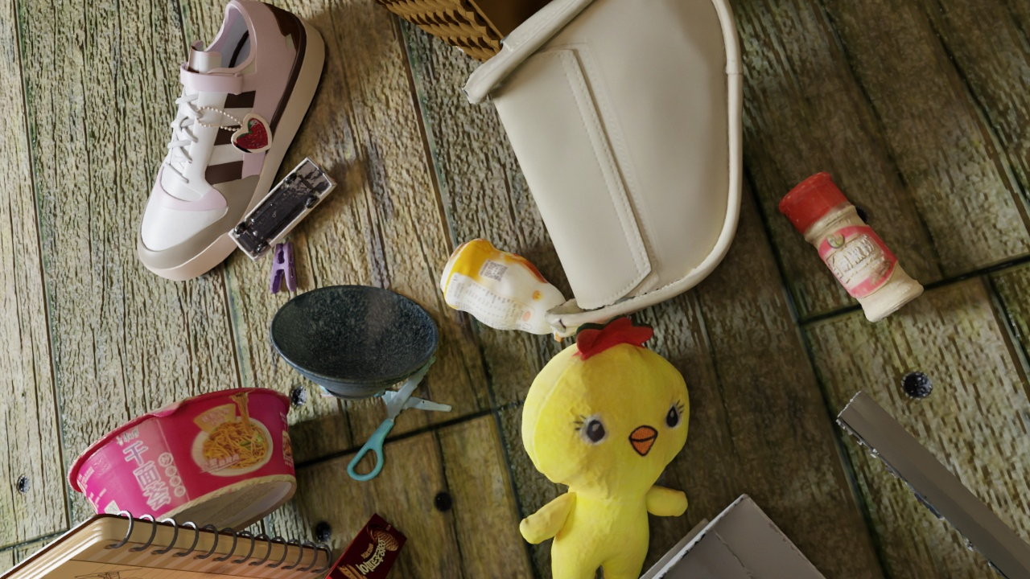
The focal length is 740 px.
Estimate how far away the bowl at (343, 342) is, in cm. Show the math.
Edge pixels: (271, 342), (438, 342)
Physical span parallel to the image plane ≈ 14.1 cm
Span in the image = 438 − 271 = 167 px
Depth = focal length × physical span / span in the image = 740 × 14.1 / 167 = 62.5 cm
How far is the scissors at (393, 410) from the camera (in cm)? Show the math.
Edge pixels: (434, 357), (351, 478)
Physical span parallel to the image plane ≈ 13.0 cm
Span in the image = √((434 − 351)² + (478 − 357)²) = 147 px
Depth = focal length × physical span / span in the image = 740 × 13.0 / 147 = 65.4 cm
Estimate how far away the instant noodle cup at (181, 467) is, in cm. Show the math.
Edge pixels: (67, 474), (292, 457)
Physical span parallel to the image plane ≈ 18.7 cm
Span in the image = √((292 − 67)² + (474 − 457)²) = 226 px
Depth = focal length × physical span / span in the image = 740 × 18.7 / 226 = 61.2 cm
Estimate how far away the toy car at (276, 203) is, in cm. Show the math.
Edge pixels: (241, 249), (323, 170)
Physical span parallel to the image plane ≈ 10.9 cm
Span in the image = √((323 − 241)² + (249 − 170)²) = 114 px
Depth = focal length × physical span / span in the image = 740 × 10.9 / 114 = 70.8 cm
